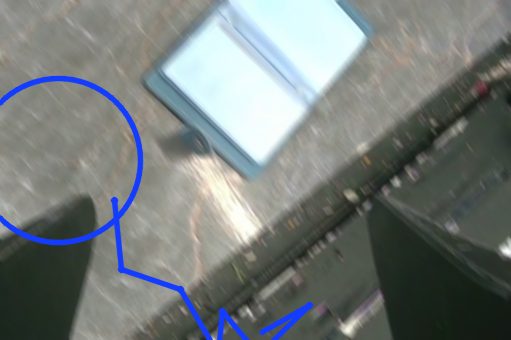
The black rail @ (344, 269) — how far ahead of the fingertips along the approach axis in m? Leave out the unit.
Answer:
0.078
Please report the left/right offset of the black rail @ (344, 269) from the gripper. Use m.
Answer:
0.084 right
